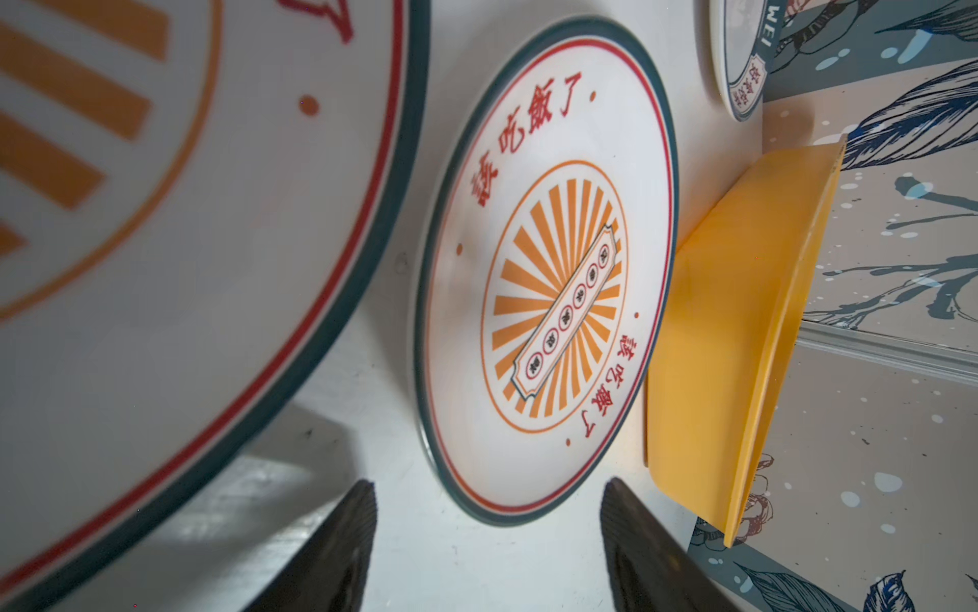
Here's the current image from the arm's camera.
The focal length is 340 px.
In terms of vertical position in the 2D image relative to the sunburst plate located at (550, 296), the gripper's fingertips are further down.
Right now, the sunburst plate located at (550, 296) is 7.7cm from the gripper tips.
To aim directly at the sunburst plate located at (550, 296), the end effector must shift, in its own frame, up.
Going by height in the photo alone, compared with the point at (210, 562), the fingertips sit higher.
